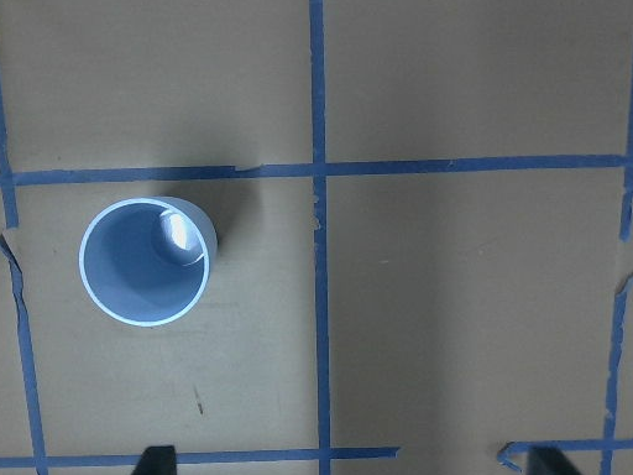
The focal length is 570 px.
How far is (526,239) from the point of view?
1.495 ft

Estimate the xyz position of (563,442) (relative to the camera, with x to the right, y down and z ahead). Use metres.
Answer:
(0.209, 0.173, 0.485)

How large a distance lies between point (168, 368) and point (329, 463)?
6.22 inches

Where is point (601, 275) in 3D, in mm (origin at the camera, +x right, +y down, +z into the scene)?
(227, 30, 462)

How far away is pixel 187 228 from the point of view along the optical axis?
0.445 meters

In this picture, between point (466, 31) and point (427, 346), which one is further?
point (427, 346)

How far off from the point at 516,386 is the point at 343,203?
210mm

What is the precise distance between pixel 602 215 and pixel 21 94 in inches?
17.85

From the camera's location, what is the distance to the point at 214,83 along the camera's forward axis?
1.408 feet

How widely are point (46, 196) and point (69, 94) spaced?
7.9 cm

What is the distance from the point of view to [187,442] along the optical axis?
476 millimetres

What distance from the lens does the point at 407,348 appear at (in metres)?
0.468

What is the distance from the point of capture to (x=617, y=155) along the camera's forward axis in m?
0.447

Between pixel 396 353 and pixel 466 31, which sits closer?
pixel 466 31

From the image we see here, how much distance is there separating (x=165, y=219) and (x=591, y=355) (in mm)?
362

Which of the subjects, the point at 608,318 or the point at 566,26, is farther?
the point at 608,318

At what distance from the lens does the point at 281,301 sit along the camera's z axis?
0.458m

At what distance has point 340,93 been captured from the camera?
17.05 inches

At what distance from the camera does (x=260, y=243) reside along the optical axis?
450 mm

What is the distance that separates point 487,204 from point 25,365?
39.3 centimetres

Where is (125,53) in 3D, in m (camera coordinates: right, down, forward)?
(-0.141, -0.135, 0.423)
